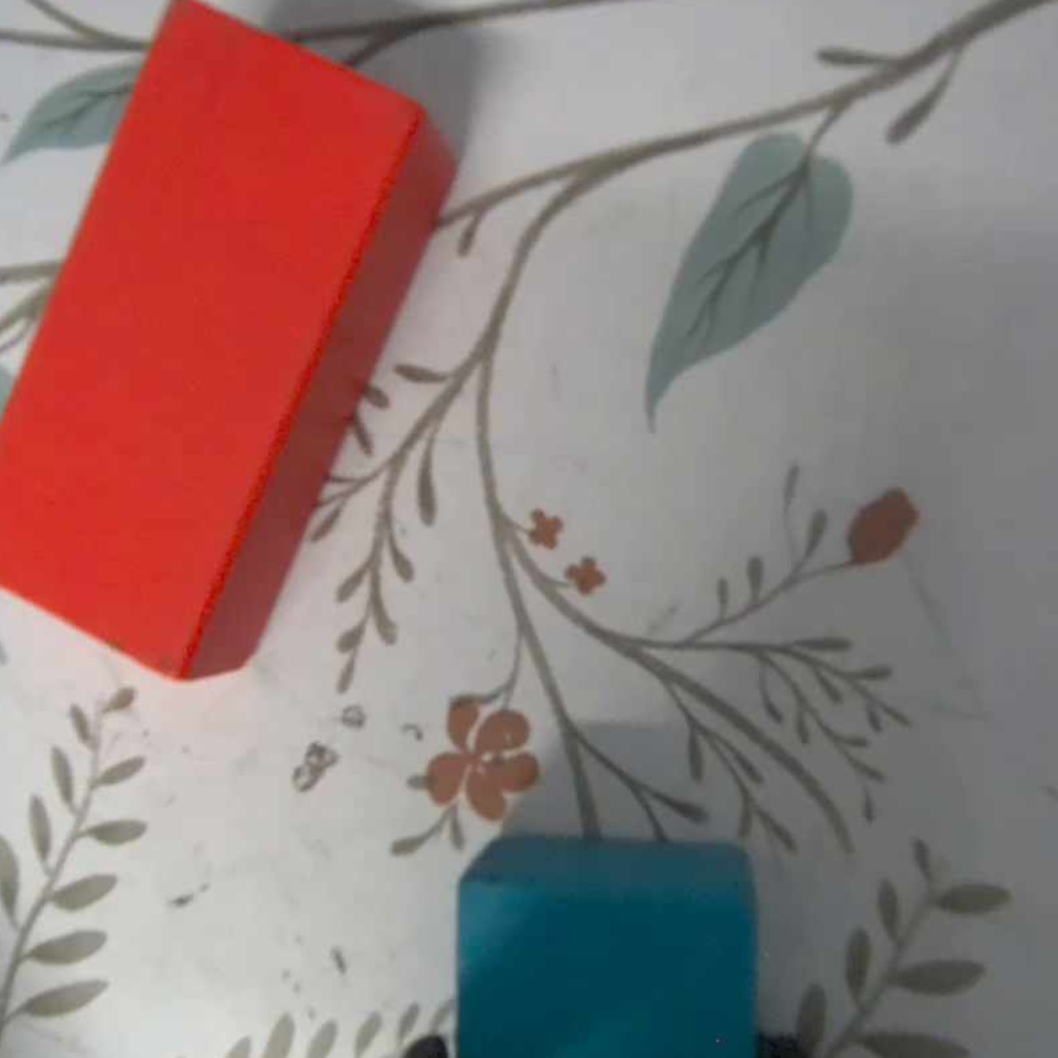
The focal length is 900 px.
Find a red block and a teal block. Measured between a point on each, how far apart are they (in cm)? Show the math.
Red block: at (203, 335), depth ≈ 9.1 cm
Teal block: at (607, 945), depth ≈ 8.4 cm
Gap across the image ≈ 6.8 cm
Depth gap = 9.1 − 8.4 = 0.7 cm
Total distance = √(gap across the image² + depth gap²) = √(6.8² + 0.7²) = 6.8 cm
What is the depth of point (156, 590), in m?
0.091
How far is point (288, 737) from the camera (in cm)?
10.5
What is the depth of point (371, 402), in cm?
10.4
